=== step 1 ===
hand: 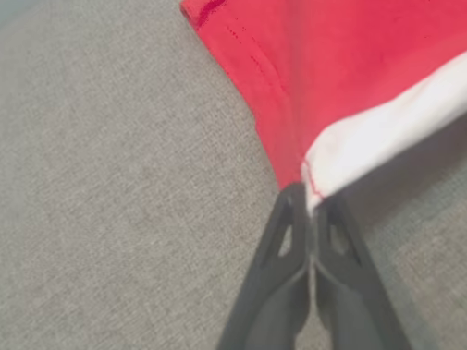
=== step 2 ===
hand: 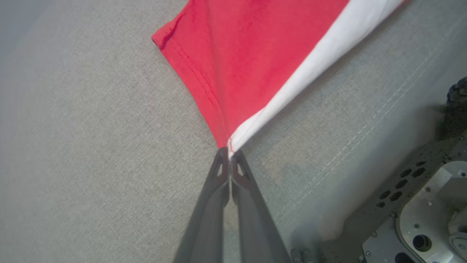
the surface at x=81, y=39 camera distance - 20.3 cm
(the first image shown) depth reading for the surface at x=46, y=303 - 17.6 cm
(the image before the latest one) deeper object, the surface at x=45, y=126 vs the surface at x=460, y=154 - the surface at x=45, y=126
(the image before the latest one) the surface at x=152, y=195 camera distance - 17.6 cm
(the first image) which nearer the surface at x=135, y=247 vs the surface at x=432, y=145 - the surface at x=432, y=145
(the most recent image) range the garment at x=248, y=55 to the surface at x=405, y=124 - 13.0 cm
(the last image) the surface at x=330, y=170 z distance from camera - 13.2 cm
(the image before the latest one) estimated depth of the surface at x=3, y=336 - 17.9 cm
